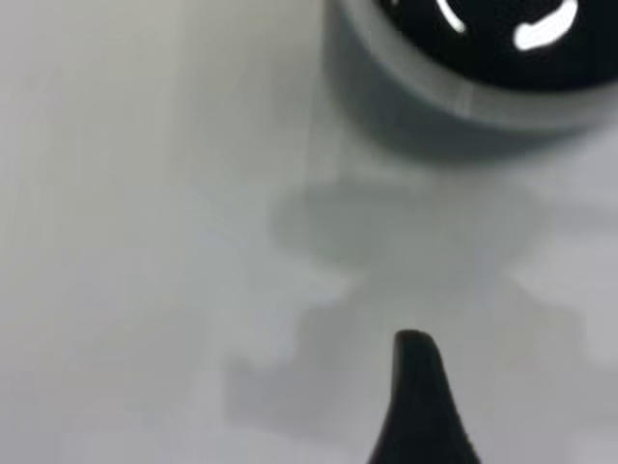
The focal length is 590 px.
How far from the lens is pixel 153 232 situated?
248 millimetres

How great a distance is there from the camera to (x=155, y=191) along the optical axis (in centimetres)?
24.7

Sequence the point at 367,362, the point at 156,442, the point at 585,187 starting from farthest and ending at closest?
the point at 156,442, the point at 585,187, the point at 367,362

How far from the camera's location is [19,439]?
25.8 centimetres

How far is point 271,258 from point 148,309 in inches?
2.25

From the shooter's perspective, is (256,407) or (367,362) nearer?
(367,362)

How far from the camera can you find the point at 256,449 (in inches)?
9.85

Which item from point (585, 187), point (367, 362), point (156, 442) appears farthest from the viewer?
point (156, 442)

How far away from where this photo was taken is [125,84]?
9.69 inches

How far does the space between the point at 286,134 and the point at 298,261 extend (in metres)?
0.052

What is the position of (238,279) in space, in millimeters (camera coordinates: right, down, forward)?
(-32, 17, 246)

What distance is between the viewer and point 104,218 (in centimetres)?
24.9

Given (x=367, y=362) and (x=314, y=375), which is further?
(x=314, y=375)

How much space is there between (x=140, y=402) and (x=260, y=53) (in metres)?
0.154

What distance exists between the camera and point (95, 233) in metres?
0.250

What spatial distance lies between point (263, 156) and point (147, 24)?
72 mm

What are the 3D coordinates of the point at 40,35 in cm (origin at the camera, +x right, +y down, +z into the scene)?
(-11.5, -8.5, 24.9)

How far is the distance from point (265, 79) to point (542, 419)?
0.176 meters

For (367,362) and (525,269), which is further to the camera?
(525,269)

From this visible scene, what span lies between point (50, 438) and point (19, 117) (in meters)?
0.137

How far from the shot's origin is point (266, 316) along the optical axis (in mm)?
245

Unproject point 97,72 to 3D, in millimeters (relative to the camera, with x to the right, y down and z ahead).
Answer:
(-90, -69, 247)

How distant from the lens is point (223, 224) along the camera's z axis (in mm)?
245
